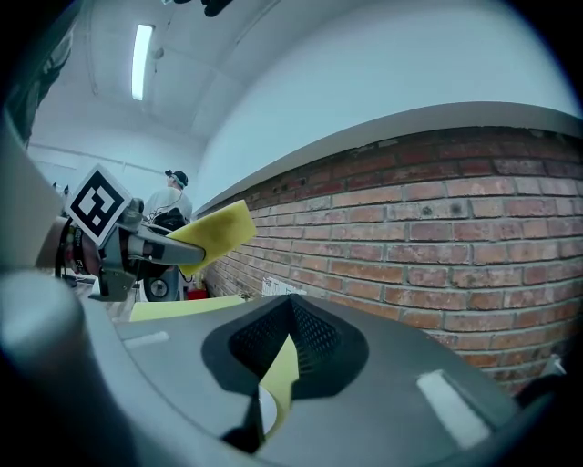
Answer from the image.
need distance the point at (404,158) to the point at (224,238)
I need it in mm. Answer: 530 millimetres
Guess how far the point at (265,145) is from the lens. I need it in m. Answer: 0.61 metres
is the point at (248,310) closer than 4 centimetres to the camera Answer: no
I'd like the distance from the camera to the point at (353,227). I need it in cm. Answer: 43 centimetres
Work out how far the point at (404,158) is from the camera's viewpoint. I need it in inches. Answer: 13 inches
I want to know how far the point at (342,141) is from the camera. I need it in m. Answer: 0.39 metres
